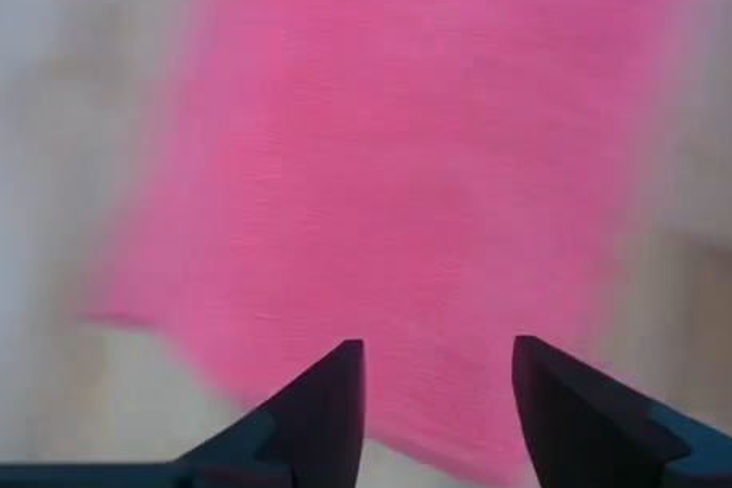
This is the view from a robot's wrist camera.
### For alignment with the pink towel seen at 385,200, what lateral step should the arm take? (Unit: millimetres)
left 11

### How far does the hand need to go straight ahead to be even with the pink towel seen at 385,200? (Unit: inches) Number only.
2.9

